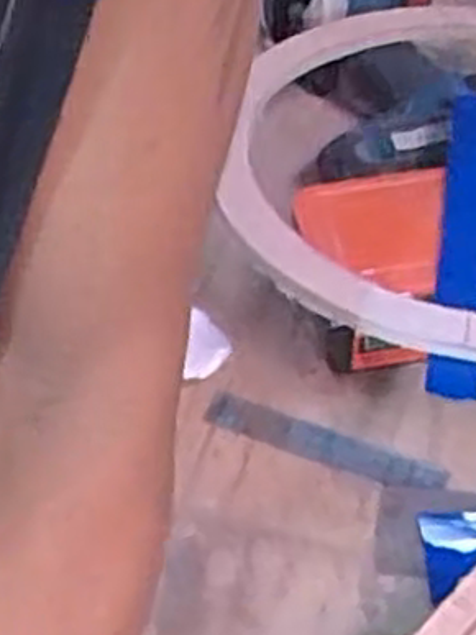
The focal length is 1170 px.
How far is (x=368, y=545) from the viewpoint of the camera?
534mm

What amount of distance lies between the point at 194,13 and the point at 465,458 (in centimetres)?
33.4

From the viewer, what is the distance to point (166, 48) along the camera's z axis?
0.28 m

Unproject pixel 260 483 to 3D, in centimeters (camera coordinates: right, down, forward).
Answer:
(1.0, 7.8, 55.5)

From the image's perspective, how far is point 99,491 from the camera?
348 millimetres

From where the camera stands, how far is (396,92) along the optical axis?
718 millimetres

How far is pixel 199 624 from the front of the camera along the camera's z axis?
1.672 feet

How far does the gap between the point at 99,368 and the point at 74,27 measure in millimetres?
109

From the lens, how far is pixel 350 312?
1.736 feet

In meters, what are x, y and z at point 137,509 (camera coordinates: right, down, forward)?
(-0.031, 0.058, 0.354)

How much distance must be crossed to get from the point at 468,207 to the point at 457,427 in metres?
0.11

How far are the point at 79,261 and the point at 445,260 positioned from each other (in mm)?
281

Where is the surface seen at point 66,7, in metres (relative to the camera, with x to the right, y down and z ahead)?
(-0.038, -0.069, 0.256)

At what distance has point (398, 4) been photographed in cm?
74.2

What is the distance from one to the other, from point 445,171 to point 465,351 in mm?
126

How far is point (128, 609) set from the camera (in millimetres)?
362

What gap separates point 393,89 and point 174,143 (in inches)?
17.40

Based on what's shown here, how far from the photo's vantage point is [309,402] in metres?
0.59
